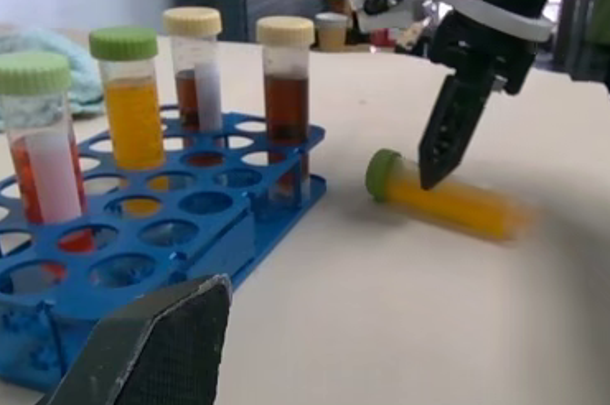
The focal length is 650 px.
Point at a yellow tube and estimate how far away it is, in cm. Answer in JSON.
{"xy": [467, 206], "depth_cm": 41.3}
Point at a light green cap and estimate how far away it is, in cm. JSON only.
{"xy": [17, 73], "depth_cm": 26.9}
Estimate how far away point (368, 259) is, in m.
0.38
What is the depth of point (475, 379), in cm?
28.8
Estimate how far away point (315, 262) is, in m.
0.37
